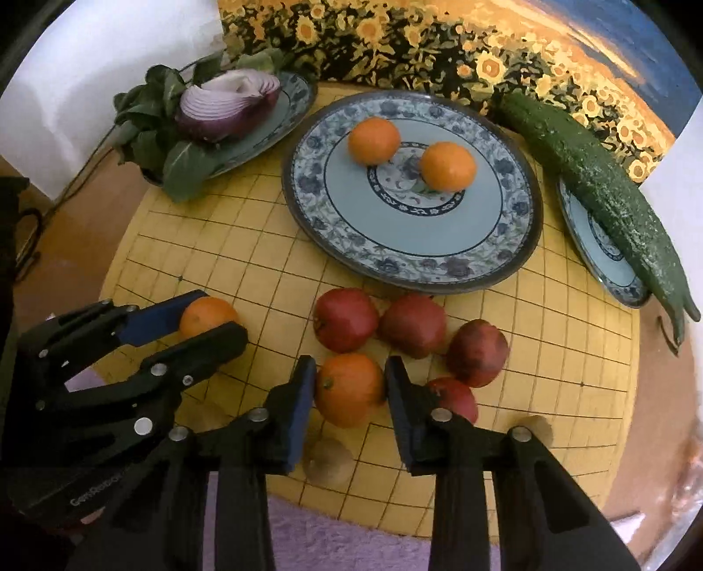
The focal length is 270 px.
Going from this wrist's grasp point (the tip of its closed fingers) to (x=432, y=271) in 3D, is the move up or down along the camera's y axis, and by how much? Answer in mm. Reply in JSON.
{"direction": "up", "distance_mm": 49}

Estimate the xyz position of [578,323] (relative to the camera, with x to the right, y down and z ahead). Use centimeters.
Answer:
(16.0, 2.1, 14.0)

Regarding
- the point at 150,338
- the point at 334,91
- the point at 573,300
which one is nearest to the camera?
the point at 150,338

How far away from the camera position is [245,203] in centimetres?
16.9

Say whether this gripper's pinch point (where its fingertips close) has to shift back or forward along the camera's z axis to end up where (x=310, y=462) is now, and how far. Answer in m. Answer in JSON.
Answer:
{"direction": "back", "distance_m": 0.023}

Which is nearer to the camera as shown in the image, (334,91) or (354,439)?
(354,439)

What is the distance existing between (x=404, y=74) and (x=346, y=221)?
6.86 inches

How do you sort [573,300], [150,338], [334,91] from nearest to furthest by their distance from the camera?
[150,338], [573,300], [334,91]

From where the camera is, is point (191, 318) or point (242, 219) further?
point (242, 219)

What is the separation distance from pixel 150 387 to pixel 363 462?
0.358 ft

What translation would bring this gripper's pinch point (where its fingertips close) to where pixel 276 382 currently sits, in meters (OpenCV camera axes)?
(-0.042, 0.011, 0.008)

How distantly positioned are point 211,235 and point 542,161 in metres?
0.265

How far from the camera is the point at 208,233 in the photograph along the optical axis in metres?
0.164

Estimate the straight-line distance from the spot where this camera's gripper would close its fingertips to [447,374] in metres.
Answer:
0.052

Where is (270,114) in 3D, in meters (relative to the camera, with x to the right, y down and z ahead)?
(-0.070, -0.154, 0.187)

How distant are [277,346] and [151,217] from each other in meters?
0.158

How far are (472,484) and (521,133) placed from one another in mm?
232

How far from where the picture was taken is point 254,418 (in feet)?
0.245

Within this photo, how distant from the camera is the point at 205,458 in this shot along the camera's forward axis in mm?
60

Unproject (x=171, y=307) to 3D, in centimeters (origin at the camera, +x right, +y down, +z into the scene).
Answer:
(-9.7, 0.7, 12.1)

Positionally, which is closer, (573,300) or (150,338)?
(150,338)

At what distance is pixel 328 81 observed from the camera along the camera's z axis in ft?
0.706

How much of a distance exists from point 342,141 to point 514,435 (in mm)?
197

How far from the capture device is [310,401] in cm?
10.0

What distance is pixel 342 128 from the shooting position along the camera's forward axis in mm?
176

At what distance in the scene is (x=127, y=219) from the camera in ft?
0.576

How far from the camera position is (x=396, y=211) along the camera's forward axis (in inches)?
6.22
